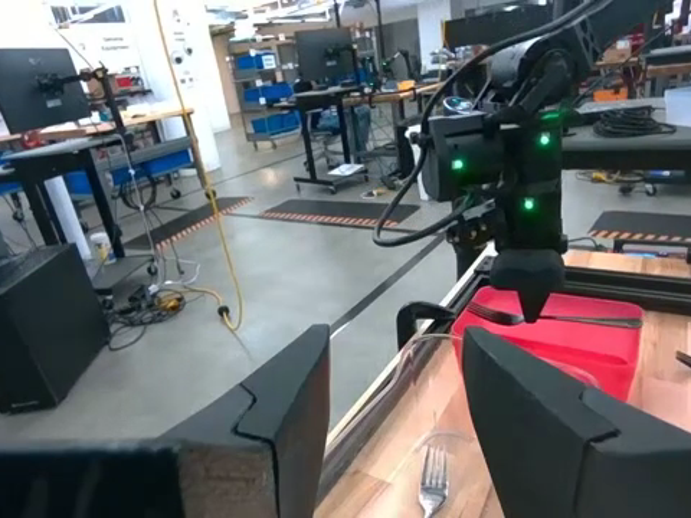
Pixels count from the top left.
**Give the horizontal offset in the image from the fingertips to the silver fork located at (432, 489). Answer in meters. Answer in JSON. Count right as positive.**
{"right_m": 0.056}

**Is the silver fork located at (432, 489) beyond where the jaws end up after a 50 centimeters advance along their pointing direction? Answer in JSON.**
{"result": false}

